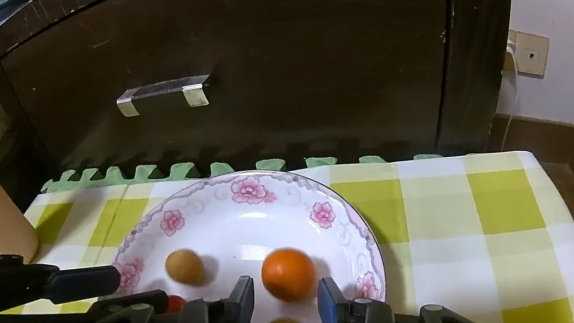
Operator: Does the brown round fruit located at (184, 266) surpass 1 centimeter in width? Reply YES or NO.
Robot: YES
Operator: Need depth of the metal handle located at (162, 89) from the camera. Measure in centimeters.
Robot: The metal handle located at (162, 89) sits about 24.3 centimeters away.
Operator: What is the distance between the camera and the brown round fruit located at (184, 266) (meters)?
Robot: Looks like 0.207 meters.
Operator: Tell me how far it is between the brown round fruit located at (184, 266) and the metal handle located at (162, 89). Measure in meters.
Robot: Somewhere around 0.145 meters.
